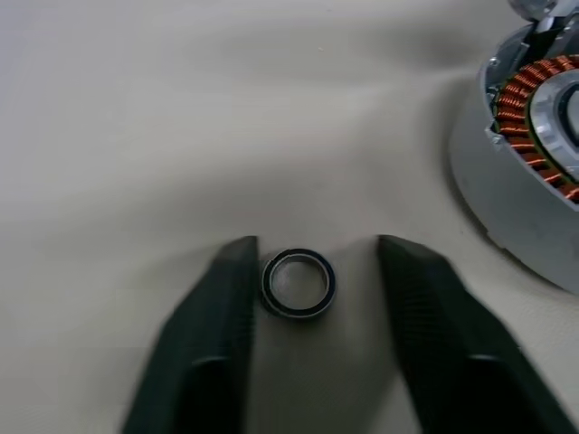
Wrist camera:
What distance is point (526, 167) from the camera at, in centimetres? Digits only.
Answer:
9.0
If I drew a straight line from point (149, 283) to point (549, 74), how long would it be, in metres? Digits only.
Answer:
0.139
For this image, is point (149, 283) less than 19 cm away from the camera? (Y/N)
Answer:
Y.
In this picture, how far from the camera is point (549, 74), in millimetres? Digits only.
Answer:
114
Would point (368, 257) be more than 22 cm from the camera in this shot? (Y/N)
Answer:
N.
